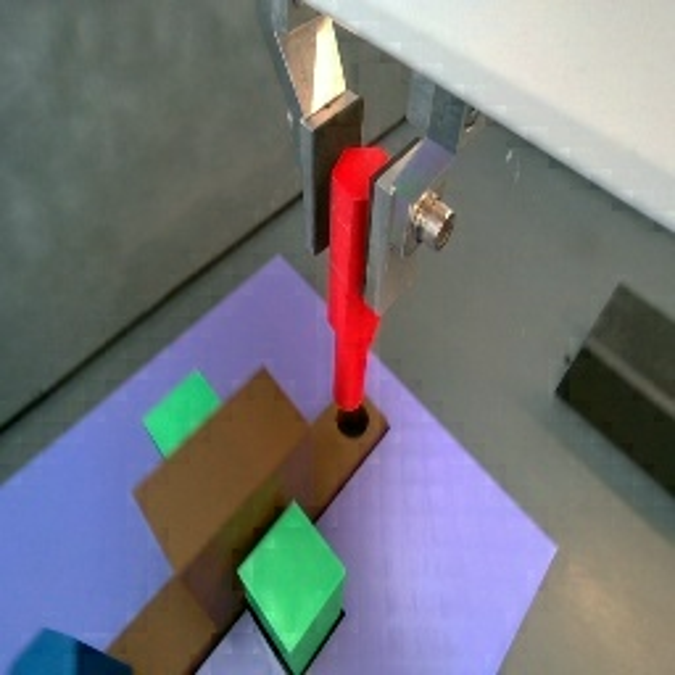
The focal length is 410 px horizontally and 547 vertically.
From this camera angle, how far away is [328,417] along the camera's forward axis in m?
0.239

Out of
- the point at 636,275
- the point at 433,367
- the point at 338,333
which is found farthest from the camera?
the point at 636,275

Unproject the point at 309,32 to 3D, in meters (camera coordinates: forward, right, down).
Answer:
(0.119, -0.006, -0.067)

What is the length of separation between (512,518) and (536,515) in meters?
0.072

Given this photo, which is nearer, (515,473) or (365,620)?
(365,620)

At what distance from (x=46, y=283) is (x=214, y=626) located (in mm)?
240

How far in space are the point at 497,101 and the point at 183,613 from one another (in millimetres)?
202

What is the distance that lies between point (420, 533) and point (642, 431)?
18.4 centimetres

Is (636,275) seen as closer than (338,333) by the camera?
No

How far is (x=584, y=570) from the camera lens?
265 mm

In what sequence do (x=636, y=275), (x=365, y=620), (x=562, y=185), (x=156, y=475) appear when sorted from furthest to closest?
(x=562, y=185), (x=636, y=275), (x=365, y=620), (x=156, y=475)

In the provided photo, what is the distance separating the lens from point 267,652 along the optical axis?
7.59 inches

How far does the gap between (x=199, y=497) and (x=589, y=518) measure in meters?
0.267

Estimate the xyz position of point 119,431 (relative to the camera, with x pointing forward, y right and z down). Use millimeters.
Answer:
(242, -123, 40)

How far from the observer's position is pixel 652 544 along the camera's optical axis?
0.898 ft

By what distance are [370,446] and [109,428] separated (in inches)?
6.05

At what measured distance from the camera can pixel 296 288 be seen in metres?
0.298

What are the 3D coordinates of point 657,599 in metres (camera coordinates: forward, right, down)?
(0.258, 0.206, 0.122)

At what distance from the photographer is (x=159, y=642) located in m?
0.186

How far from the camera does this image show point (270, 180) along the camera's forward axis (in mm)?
405

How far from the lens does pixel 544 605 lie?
0.835 feet

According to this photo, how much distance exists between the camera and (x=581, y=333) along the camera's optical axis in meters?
0.357
